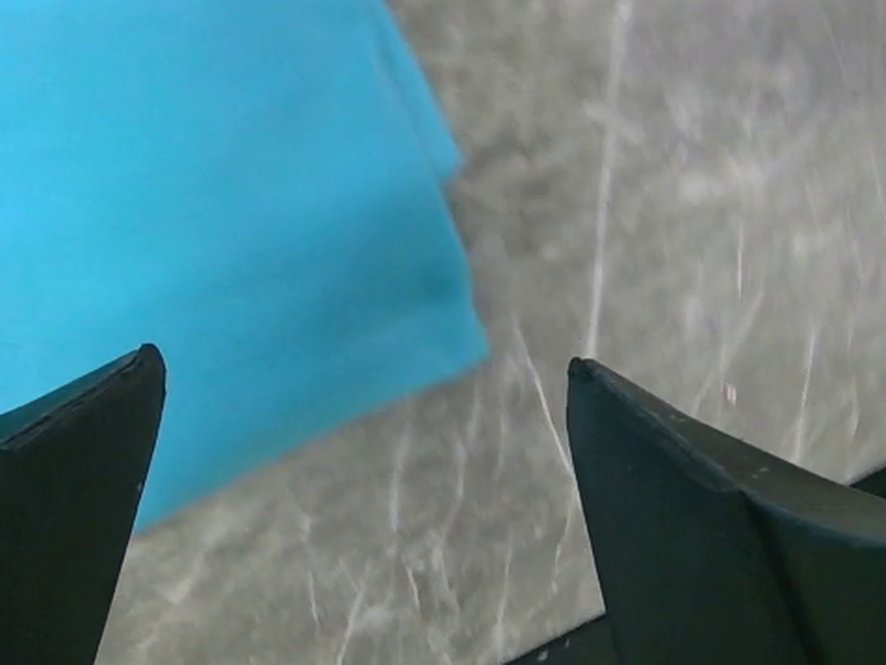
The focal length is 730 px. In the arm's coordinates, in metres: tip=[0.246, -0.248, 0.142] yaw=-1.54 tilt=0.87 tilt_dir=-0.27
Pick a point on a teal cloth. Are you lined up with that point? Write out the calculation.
Teal cloth: at (119, 108)
Where the gripper would land, going straight down: (271, 316)
Gap right in the picture ≈ -0.049 m
Gap up in the picture ≈ 0.069 m
Picture right, in the arm's axes = (cos(yaw), sin(yaw)) = (cos(-1.54), sin(-1.54)) = (0.031, -1.000)
Picture up, in the arm's axes = (-sin(yaw), cos(yaw)) = (1.000, 0.031)
Move = gap right · picture right + gap up · picture up = -0.049 · (0.031, -1.000) + 0.069 · (1.000, 0.031) = (0.067, 0.051) m
New position = tip + move = (0.246, -0.248) + (0.067, 0.051) = (0.313, -0.197) m
Length of the move = √(0.067² + 0.051²) = 0.084 m
Lined up (within 0.02 m)? 0.084 ≥ 0.02, so no
